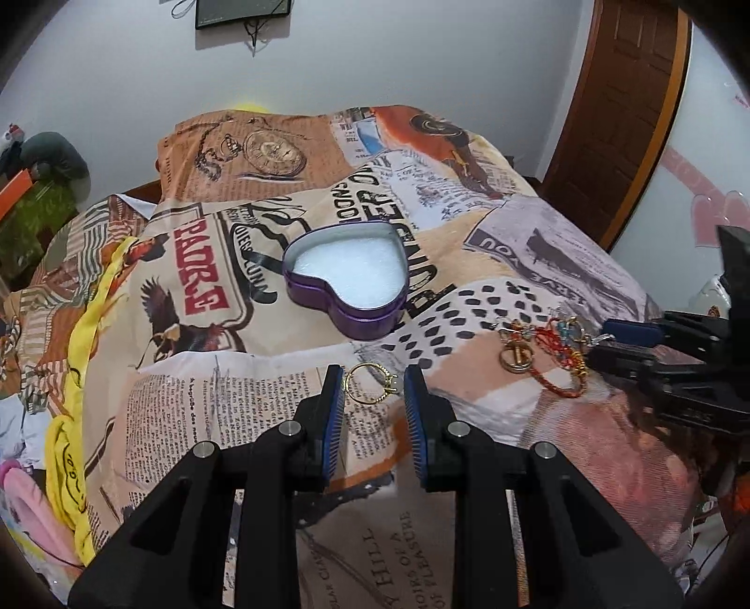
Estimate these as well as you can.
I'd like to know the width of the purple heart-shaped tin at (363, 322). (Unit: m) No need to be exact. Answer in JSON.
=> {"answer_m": 0.09}
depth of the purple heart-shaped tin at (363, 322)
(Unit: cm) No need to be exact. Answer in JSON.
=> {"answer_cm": 19}
